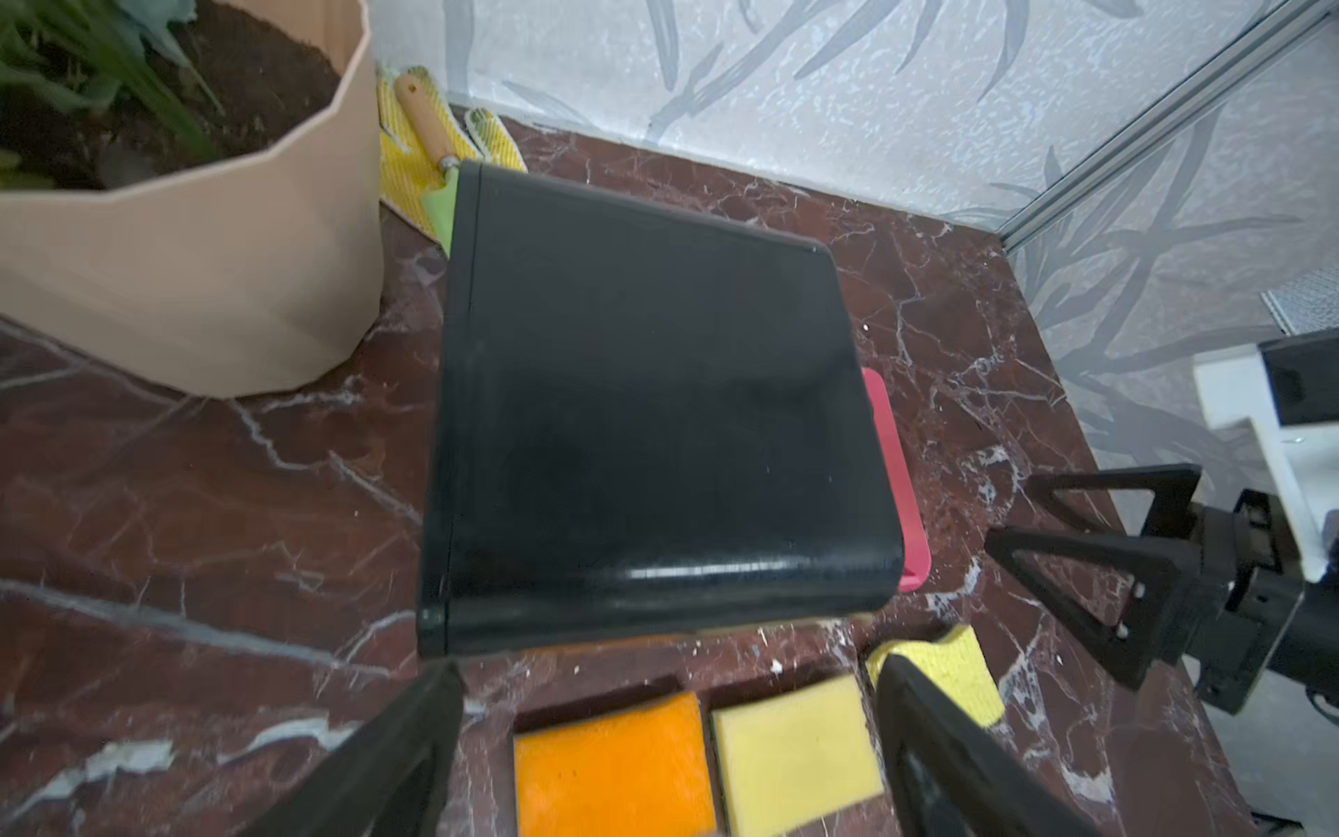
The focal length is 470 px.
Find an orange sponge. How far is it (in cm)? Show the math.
Pixel: (611, 774)
Edge pixels: (517, 790), (707, 763)
Size in the image = sqrt((707 - 517)**2 + (790 - 763)**2) = 192 px
True size ~ 11.4 cm
Distance from the camera = focal length * true size / size in the image = 470 * 11.4 / 192 = 27.9 cm
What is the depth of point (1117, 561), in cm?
21.3
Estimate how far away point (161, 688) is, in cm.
23.8
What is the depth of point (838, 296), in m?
0.249
